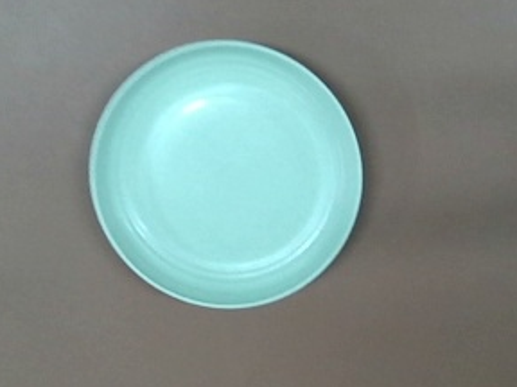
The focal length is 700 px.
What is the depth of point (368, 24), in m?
0.505
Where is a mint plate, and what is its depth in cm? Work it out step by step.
Location: (227, 174)
Opposite edges: (128, 77), (323, 271)
Size in the image = √((323 - 128)² + (271 - 77)²) = 275 px
True size ≈ 20.0 cm
Depth = focal length · true size / size in the image = 700 · 20.0 / 275 = 50.9 cm
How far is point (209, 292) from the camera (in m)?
0.542
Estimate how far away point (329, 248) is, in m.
0.526
